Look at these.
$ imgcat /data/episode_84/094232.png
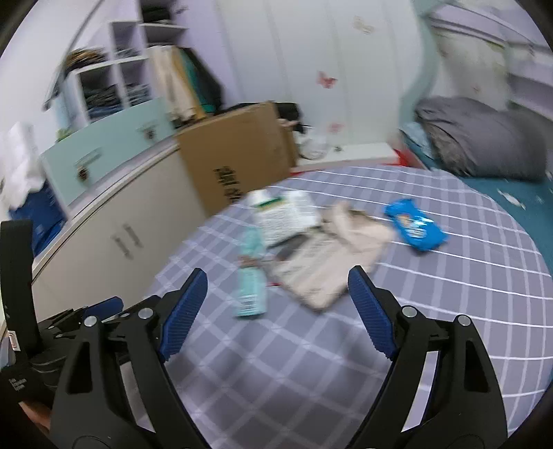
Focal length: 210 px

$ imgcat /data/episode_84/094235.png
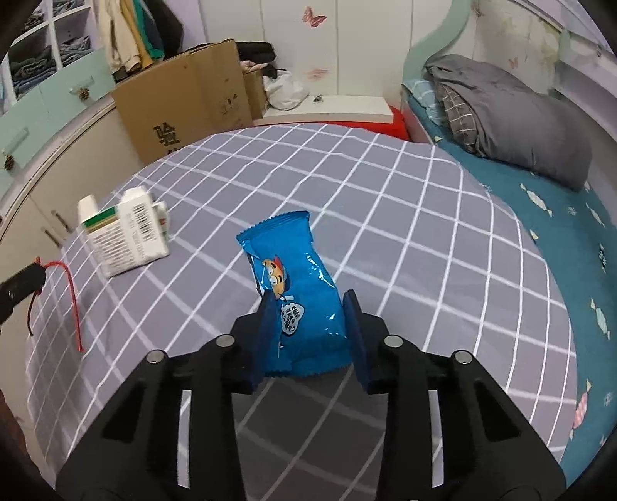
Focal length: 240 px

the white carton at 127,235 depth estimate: 14.7 centimeters
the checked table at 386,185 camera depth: 19.3 centimeters
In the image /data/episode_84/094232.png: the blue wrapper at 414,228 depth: 22.5 centimeters
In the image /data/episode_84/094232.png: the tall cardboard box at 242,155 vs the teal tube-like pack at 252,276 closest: The teal tube-like pack
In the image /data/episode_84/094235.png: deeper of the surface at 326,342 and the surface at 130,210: The surface at 130,210
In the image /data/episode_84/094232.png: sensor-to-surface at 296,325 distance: 17.6 centimeters
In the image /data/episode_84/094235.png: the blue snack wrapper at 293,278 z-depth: 12.4 centimeters
